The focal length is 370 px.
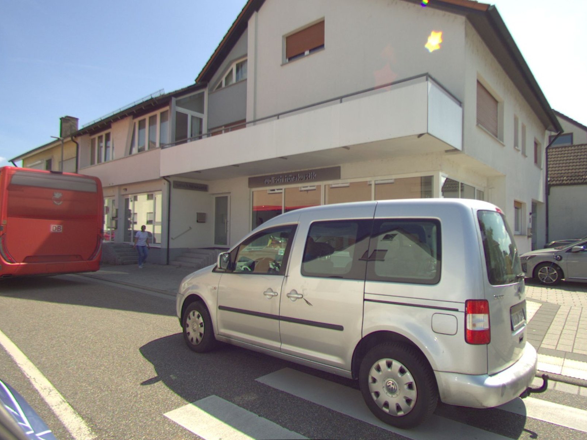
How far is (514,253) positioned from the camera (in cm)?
250

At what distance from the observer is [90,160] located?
69.6 ft

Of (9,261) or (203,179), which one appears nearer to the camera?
(9,261)

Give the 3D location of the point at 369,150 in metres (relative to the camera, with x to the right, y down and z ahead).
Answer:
(1.98, -1.75, 9.39)

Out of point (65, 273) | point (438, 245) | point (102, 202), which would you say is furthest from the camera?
point (102, 202)

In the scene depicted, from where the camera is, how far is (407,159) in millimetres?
10113

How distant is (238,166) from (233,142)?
0.76m

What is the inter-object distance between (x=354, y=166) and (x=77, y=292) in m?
8.26

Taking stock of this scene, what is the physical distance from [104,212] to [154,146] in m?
7.17

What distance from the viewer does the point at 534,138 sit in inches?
648

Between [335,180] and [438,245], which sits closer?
[438,245]

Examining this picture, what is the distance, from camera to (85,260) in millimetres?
10098

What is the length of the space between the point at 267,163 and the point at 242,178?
3496mm

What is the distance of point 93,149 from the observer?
21.4 m

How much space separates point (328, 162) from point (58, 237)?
761 centimetres

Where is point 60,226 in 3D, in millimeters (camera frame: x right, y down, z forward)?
(-5936, 160, 9543)

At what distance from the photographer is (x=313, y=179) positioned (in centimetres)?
1244

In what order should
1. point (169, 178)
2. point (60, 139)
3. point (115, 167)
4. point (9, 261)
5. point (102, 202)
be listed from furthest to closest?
point (60, 139)
point (115, 167)
point (169, 178)
point (102, 202)
point (9, 261)

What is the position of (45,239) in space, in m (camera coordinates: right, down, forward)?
(-6.14, 0.47, 9.27)

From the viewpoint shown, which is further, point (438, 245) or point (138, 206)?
point (138, 206)

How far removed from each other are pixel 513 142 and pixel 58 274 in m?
15.0

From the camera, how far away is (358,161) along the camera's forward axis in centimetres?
1113

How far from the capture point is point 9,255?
8.65 metres
